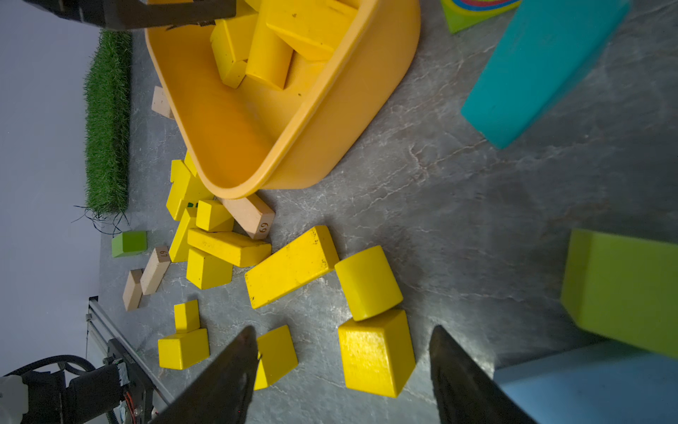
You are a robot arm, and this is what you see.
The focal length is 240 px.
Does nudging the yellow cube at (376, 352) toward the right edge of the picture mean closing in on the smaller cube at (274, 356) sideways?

No

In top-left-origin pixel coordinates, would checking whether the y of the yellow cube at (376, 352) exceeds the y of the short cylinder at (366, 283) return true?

Yes

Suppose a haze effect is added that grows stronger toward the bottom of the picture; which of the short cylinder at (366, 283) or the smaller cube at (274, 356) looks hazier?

The smaller cube

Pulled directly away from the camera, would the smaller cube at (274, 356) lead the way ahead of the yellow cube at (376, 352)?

Yes

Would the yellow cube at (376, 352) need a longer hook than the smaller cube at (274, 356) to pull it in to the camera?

No

